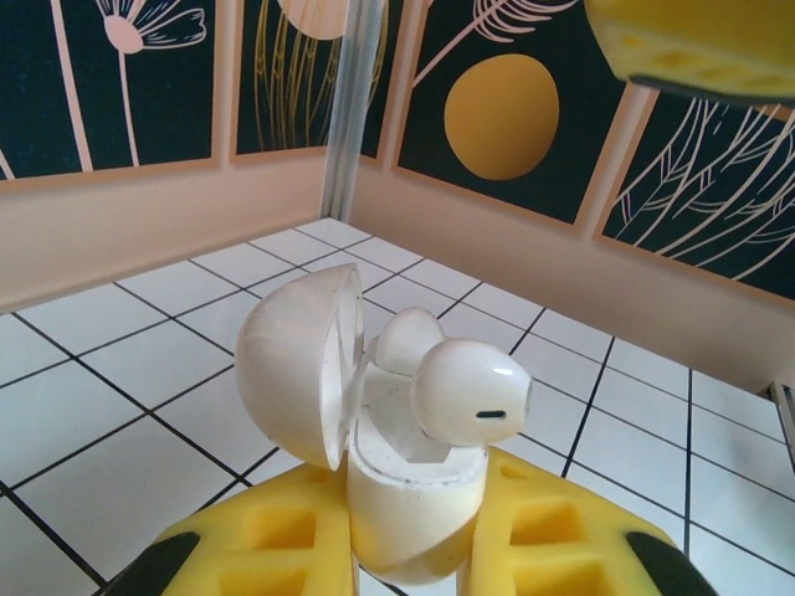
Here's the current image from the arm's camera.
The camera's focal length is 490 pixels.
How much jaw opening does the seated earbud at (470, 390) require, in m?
Roughly 0.015 m
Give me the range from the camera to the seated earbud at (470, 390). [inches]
Roughly 2.5 in
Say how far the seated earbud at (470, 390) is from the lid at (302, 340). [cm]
Roughly 2.4 cm
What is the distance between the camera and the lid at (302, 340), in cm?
Roughly 6.7 cm
